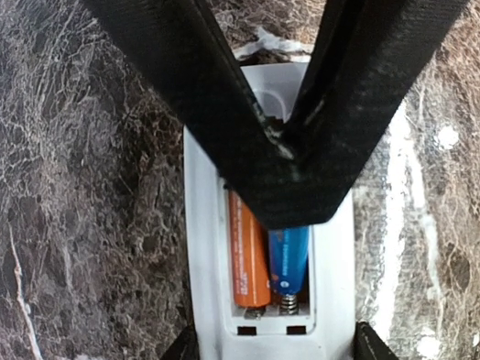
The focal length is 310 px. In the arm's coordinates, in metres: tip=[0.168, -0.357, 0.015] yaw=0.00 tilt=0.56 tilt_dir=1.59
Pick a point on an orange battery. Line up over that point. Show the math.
Orange battery: pixel (248, 240)
Where the gripper would land: (278, 339)
Error right in the picture ≈ -0.007 m
Error up in the picture ≈ 0.035 m
Picture right, in the arm's axes = (cos(yaw), sin(yaw)) = (cos(0.00), sin(0.00)) = (1.000, 0.000)
Picture up, in the arm's axes = (-sin(yaw), cos(yaw)) = (0.000, 1.000)
Move = error right * picture right + error up * picture up = -0.007 * (1.000, 0.000) + 0.035 * (0.000, 1.000) = (-0.007, 0.035) m
Goal = tip + move = (0.168, -0.357) + (-0.007, 0.035) = (0.161, -0.322) m
Distance to move = sqrt((-0.007)^2 + 0.035^2) = 0.036 m
Lined up before the move (within 0.02 m)? 0.036 >= 0.02, so no
